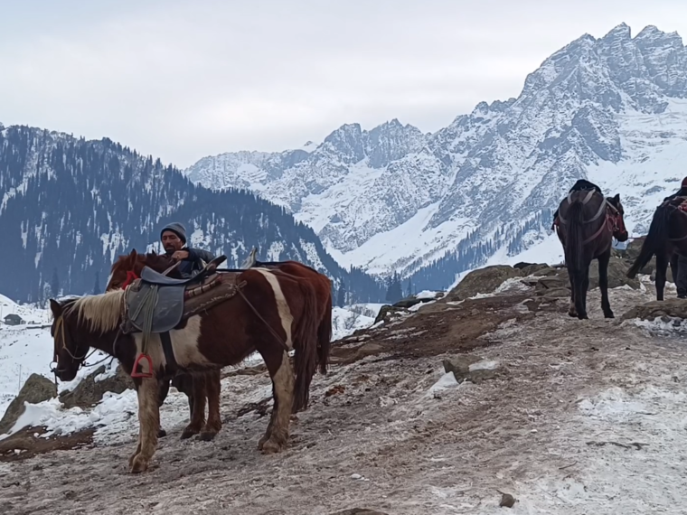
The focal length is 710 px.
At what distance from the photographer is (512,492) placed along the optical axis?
495 cm

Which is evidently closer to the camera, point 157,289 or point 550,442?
point 550,442

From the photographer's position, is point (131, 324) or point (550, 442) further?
point (131, 324)

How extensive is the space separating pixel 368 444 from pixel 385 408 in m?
1.57

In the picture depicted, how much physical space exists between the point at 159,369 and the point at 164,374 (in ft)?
0.27

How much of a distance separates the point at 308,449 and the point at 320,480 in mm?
1192

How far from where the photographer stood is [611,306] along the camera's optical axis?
1390 centimetres

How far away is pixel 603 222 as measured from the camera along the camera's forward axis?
11.7m

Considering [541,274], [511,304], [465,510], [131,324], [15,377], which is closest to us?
[465,510]

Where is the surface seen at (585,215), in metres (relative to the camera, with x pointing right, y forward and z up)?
(3.93, 11.48, 0.68)

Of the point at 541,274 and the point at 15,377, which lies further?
the point at 15,377

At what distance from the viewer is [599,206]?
1163cm

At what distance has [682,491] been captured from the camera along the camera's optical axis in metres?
4.98

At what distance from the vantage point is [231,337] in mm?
7152

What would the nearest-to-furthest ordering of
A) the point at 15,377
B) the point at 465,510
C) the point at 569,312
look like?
the point at 465,510 → the point at 569,312 → the point at 15,377

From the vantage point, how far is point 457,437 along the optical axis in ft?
21.4

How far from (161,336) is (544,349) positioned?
5.38 meters

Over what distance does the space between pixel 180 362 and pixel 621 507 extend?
171 inches

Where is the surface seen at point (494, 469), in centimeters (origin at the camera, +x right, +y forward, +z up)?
(118, 551, -166)

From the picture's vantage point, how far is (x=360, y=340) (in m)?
14.7

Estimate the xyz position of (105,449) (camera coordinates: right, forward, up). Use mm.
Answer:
(-2854, 8453, -2302)

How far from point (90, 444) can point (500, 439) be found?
209 inches

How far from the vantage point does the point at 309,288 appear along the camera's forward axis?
7.51m
